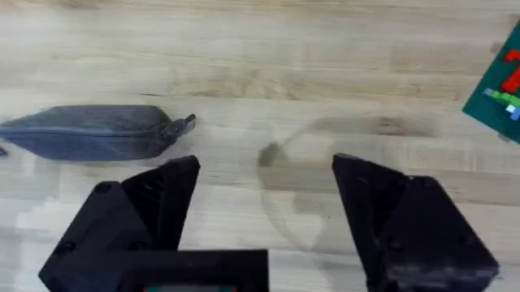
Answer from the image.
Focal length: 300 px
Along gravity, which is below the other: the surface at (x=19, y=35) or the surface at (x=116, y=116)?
The surface at (x=19, y=35).
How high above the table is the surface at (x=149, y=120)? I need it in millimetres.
Approximately 47 mm.
